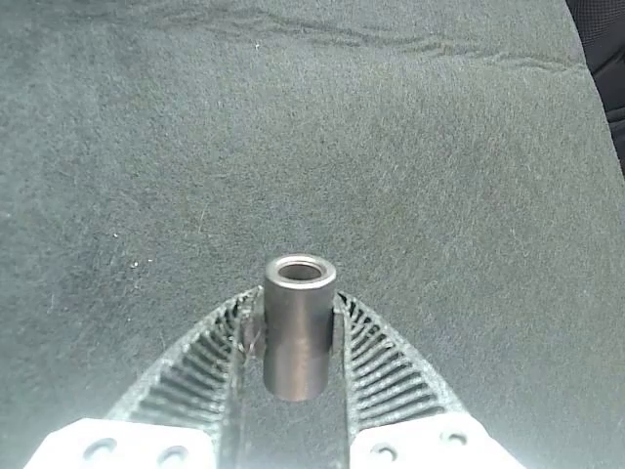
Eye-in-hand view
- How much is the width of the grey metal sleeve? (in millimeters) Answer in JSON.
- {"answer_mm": 19}
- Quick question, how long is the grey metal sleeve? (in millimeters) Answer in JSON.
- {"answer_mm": 42}
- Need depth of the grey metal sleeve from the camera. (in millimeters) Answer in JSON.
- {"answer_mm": 117}
